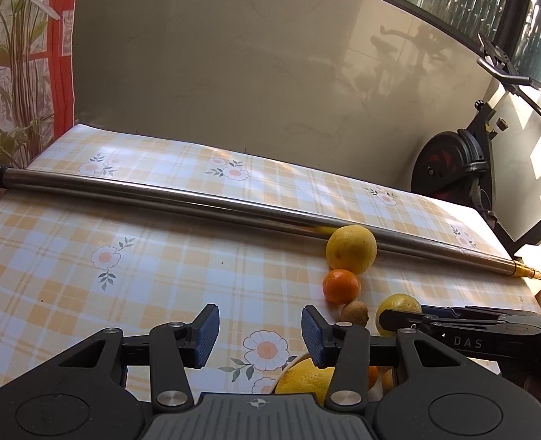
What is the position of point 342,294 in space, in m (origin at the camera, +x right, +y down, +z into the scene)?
(0.070, 0.072, 0.275)

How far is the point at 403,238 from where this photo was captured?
0.369 metres

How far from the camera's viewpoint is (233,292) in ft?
0.898

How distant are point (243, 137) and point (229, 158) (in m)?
1.053

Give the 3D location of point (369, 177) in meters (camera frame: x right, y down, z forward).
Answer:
(0.568, -0.250, 1.625)

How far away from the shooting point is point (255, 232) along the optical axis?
0.344m

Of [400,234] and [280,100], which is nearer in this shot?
[400,234]

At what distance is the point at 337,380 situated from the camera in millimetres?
64

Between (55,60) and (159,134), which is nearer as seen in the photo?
(55,60)

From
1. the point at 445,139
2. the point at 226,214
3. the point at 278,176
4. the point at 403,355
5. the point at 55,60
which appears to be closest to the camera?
the point at 403,355

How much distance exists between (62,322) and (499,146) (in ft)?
5.514

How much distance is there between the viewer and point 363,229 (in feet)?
1.021

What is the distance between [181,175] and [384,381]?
356 mm

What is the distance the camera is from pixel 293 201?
0.417m

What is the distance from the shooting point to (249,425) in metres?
0.048

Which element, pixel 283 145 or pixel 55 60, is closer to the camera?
pixel 55 60

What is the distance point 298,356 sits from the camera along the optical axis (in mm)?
236

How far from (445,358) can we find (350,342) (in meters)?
0.032

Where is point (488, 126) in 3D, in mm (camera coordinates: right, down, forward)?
(941, -421, 969)

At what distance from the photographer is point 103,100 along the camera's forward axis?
127.3 cm

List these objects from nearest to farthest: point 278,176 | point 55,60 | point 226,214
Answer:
1. point 226,214
2. point 278,176
3. point 55,60

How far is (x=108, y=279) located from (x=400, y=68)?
151.6 cm

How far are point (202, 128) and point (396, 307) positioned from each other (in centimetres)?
138.3
